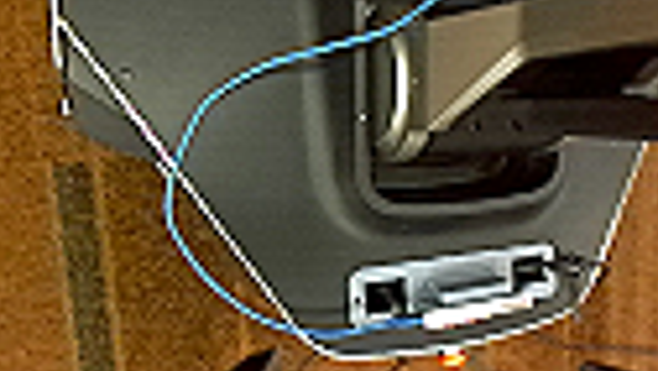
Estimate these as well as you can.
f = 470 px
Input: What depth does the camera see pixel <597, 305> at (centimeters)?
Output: 93.7
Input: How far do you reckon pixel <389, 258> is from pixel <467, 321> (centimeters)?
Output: 8.4
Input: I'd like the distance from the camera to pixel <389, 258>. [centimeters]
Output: 41.0
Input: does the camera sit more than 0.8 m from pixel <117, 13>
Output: no
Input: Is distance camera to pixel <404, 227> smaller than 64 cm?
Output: yes
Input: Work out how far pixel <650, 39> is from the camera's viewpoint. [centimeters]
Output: 18.4
